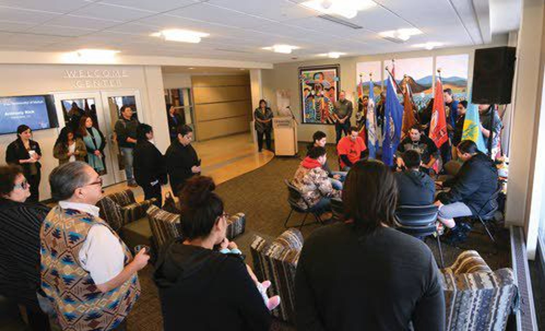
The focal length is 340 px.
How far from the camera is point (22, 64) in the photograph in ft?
19.6

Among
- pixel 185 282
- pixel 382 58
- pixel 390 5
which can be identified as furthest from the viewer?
pixel 382 58

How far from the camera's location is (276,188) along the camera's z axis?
6.65m

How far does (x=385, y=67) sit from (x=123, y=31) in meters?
7.64

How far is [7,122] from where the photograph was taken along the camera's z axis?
580 cm

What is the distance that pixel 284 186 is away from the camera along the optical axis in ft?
22.2

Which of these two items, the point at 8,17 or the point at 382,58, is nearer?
the point at 8,17

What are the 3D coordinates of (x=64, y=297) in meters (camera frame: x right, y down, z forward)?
(-1.09, 0.69, 1.79)

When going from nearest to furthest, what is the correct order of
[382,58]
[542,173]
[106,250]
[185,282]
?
[185,282] < [106,250] < [542,173] < [382,58]

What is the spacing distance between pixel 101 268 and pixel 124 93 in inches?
257

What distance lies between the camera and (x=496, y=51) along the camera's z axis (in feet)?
12.5

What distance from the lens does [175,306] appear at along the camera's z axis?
127 cm

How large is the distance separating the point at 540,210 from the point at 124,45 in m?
6.13

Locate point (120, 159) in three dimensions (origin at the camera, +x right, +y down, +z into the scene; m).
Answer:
(-3.37, -0.14, 7.57)

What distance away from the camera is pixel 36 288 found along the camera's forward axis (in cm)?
218

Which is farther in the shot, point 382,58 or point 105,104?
point 382,58

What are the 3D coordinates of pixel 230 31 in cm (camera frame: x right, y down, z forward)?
(-61, -194, 495)

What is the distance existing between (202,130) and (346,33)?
8754mm

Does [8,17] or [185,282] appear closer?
[185,282]

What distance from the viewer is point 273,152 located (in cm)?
1021

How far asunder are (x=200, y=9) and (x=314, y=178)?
7.52 feet

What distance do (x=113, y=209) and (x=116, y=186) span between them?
3.87 metres

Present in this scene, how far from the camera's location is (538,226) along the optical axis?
11.3ft
